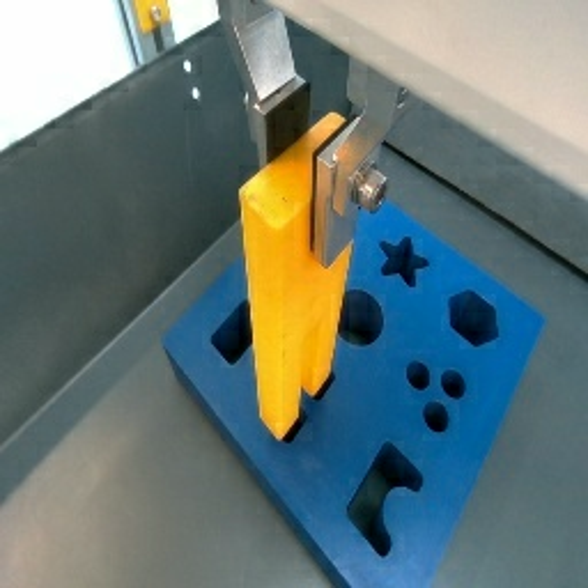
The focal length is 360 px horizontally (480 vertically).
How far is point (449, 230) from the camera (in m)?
0.412
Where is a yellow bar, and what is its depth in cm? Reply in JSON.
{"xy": [295, 302], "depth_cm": 16.2}
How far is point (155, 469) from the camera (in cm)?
29.3
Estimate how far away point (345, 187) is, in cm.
11.4
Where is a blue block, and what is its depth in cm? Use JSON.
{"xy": [377, 455], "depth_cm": 25.6}
